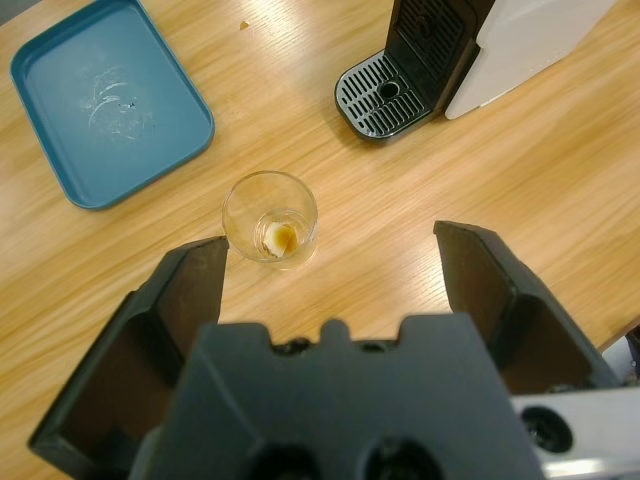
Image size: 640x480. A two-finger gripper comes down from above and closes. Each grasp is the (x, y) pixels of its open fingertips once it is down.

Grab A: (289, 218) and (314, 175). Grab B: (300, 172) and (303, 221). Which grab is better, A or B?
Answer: A

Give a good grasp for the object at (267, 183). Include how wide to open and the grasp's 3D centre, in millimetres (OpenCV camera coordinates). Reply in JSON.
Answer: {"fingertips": [[230, 251], [316, 186]], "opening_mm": 90, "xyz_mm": [-44, -35, 250]}

